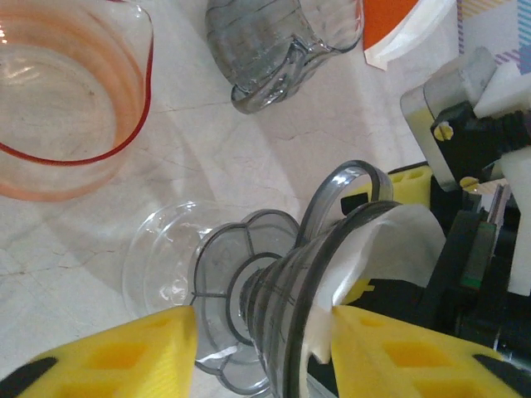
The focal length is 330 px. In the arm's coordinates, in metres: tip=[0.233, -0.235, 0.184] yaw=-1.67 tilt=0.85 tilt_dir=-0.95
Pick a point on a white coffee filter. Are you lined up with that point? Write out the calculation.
White coffee filter: at (390, 240)
Where the gripper would land, going straight down: (102, 264)
Error right in the picture ~ 0.056 m
Error up in the picture ~ 0.021 m
Picture right, in the arm's axes = (cos(yaw), sin(yaw)) = (cos(-1.67), sin(-1.67)) = (-0.099, -0.995)
Picture up, in the arm's axes = (-sin(yaw), cos(yaw)) = (0.995, -0.099)
Move = error right * picture right + error up * picture up = 0.056 * (-0.099, -0.995) + 0.021 * (0.995, -0.099) = (0.015, -0.058) m
Goal = tip + move = (0.233, -0.235) + (0.015, -0.058) = (0.248, -0.293) m
Length of the move = sqrt(0.015**2 + (-0.058)**2) = 0.060 m
Lined up (within 0.02 m)? 0.060 >= 0.02, so no
